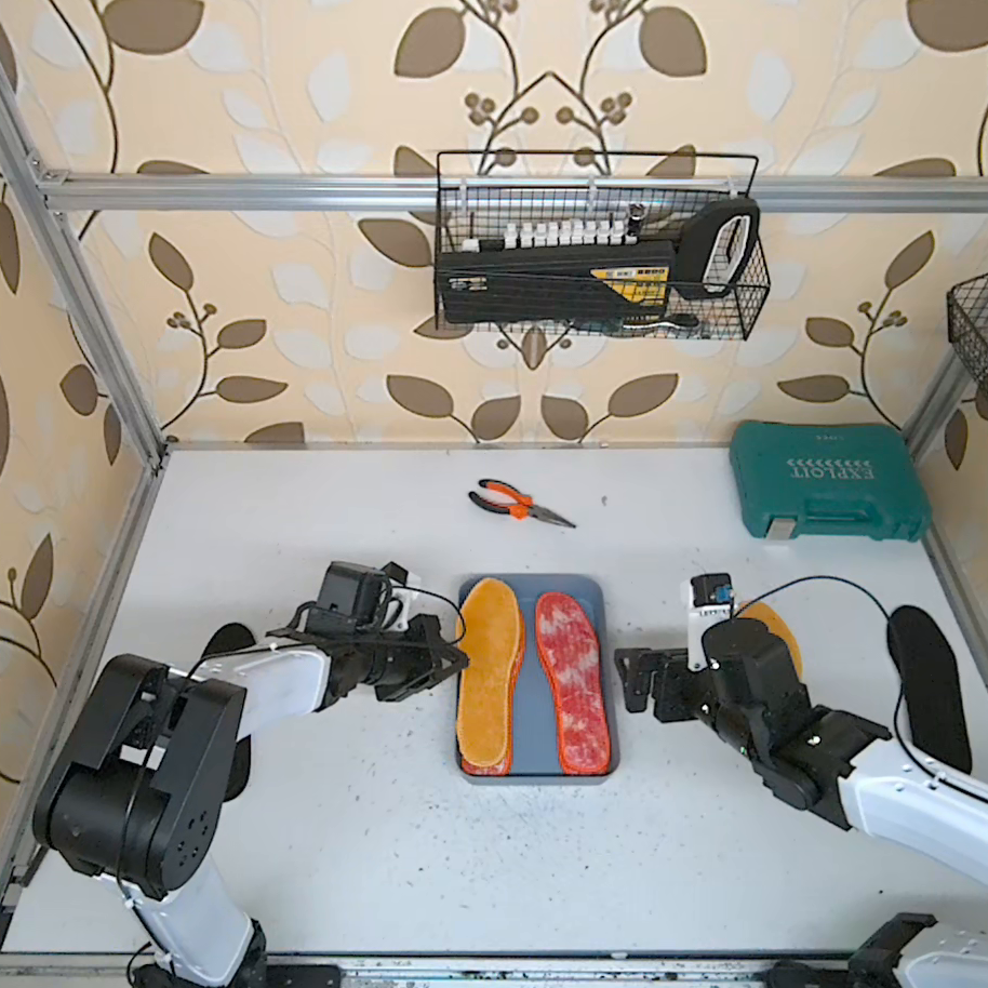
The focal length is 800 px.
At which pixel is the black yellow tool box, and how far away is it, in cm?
(480, 281), 84.0 cm
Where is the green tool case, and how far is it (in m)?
(791, 478), 1.134 m
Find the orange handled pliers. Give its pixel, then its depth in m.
(519, 506), 1.144 m
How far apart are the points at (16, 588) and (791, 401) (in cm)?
107.7
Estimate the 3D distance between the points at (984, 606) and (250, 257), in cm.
109.2
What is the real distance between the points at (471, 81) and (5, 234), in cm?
56.1
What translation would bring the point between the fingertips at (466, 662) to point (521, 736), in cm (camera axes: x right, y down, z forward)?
6.5, 9.1, 1.0
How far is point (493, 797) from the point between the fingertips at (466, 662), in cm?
15.4
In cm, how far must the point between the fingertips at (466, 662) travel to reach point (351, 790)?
19.3
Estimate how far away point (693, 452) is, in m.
1.24
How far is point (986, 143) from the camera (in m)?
0.91
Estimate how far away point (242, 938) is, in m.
0.65
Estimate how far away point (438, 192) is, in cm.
91.4
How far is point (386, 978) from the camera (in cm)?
77.8
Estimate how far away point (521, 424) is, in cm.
124.0
